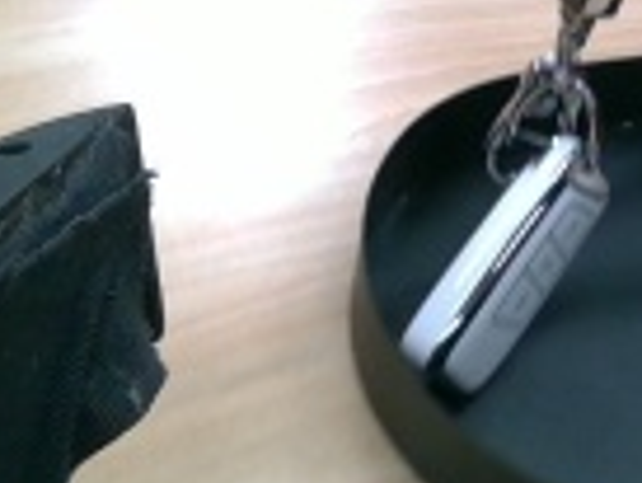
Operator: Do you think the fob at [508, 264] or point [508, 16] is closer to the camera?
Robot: The fob at [508, 264].
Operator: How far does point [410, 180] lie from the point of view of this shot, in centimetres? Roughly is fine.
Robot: About 29 centimetres.
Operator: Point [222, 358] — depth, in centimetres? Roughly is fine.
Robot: About 27 centimetres.
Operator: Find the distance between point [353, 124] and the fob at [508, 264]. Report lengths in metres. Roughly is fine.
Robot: About 0.11 metres.
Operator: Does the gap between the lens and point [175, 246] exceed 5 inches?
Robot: Yes.
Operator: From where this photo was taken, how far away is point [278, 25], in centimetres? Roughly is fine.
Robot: About 37 centimetres.
